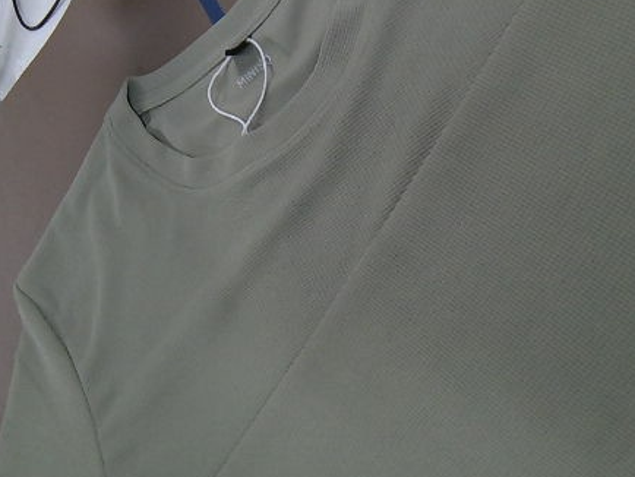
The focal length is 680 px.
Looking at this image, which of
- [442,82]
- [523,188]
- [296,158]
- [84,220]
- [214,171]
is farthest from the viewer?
[84,220]

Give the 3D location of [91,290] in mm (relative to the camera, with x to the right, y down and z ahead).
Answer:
(-152, 35, 456)

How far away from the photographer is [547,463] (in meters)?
0.28

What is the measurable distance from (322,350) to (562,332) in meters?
0.12

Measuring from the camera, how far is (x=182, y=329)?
1.335 ft

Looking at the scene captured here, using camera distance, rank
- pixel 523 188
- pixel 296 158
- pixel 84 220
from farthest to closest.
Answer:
pixel 84 220 → pixel 296 158 → pixel 523 188

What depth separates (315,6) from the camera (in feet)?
1.20

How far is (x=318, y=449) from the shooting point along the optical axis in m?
0.35

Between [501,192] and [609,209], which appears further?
[501,192]

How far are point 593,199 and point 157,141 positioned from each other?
0.26 meters

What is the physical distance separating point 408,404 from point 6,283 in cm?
33.9

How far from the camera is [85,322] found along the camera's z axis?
458mm

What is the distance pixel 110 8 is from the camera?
45.6cm

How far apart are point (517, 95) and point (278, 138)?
132 millimetres

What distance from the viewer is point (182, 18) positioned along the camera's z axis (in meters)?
0.42

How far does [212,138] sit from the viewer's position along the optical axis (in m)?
0.40

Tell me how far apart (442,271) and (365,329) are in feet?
0.17

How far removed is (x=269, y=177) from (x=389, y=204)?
7.6cm

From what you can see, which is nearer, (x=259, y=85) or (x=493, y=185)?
(x=493, y=185)

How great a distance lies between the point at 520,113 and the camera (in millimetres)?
299

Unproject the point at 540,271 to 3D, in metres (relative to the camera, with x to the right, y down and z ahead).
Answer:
(0.096, 0.014, 0.290)

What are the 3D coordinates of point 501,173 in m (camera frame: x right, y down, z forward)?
(0.082, -0.029, 0.302)

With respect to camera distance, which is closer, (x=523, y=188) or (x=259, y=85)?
(x=523, y=188)
